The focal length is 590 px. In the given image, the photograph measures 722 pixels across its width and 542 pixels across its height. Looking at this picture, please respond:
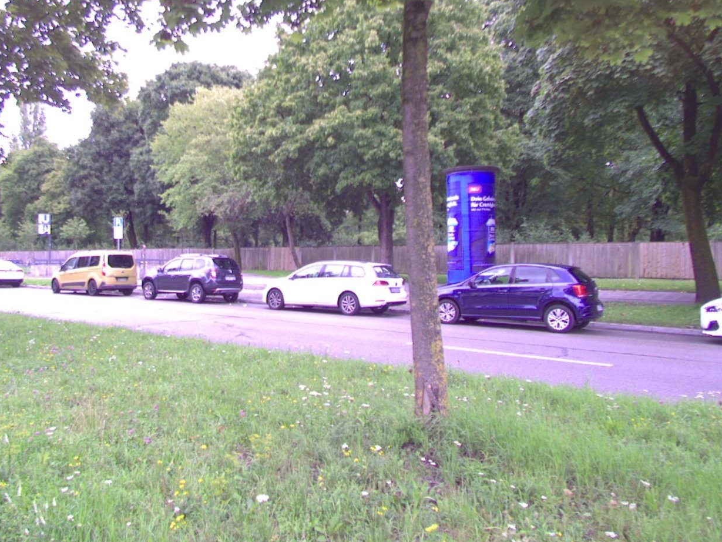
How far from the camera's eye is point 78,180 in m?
57.7

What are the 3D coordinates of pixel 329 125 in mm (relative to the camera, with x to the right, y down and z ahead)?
(-1126, -5003, 20539)

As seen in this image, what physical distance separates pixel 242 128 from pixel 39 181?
2371 inches

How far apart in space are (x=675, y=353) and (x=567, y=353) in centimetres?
202

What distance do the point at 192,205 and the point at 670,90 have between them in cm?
3112

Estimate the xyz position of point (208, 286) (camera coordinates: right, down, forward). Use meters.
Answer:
(-5.11, 0.51, 19.12)

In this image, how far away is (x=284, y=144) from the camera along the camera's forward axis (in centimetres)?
2161

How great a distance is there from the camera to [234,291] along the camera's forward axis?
19.9 m

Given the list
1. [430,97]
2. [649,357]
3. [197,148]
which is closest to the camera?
[430,97]

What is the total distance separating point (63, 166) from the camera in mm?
66093

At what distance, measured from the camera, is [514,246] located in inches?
1379

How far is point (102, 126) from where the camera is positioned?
2281 inches

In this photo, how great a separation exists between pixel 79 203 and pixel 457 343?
2290 inches

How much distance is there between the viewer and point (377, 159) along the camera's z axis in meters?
21.4

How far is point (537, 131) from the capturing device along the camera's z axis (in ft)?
56.8

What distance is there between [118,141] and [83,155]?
409 cm

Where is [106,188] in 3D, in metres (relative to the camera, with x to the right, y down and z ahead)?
(-26.67, -8.32, 58.21)

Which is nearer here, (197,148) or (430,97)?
(430,97)

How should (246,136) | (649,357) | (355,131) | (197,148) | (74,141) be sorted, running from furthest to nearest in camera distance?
(74,141), (197,148), (246,136), (355,131), (649,357)

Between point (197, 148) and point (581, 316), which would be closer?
point (581, 316)

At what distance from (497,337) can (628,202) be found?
2757 centimetres

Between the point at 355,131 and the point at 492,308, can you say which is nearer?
the point at 492,308

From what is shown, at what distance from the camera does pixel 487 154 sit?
2411 cm
